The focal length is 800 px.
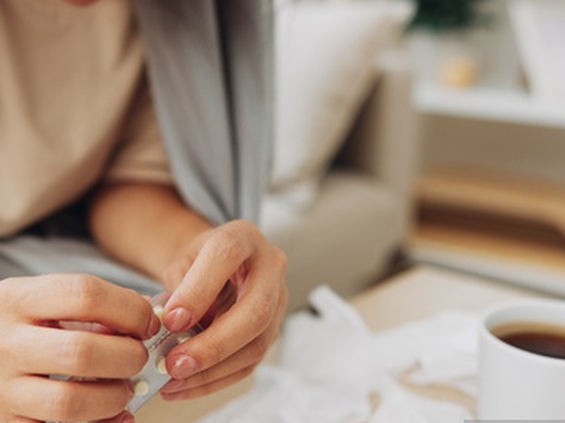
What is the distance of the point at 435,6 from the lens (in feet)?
6.43

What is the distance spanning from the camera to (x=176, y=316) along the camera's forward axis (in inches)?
16.6

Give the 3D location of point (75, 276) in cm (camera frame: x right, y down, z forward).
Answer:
(-10, 3, 38)

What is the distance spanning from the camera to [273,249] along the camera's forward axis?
517mm

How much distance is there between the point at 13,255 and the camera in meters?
0.68

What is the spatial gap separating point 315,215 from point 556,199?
75cm

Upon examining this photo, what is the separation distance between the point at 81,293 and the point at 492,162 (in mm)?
1996

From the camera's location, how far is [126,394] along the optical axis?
0.40 metres

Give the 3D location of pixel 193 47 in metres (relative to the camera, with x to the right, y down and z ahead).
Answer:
(-0.08, -0.15, 0.72)

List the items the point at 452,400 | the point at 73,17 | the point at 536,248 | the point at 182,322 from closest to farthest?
1. the point at 182,322
2. the point at 452,400
3. the point at 73,17
4. the point at 536,248

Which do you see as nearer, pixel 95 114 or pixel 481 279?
pixel 95 114

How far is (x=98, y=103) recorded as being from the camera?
730 millimetres

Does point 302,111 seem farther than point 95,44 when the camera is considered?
Yes

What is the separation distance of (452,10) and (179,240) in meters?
1.44

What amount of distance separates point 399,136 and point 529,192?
0.50m

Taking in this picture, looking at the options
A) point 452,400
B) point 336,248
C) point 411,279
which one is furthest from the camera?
point 336,248

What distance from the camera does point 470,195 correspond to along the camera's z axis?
1.99m

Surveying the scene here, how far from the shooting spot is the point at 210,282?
17.4 inches

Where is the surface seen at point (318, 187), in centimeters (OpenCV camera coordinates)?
(7, -5, 156)

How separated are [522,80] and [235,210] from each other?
140 centimetres

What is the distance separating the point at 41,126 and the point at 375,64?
987 millimetres

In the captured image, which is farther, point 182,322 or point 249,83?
point 249,83

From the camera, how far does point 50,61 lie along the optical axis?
70 centimetres
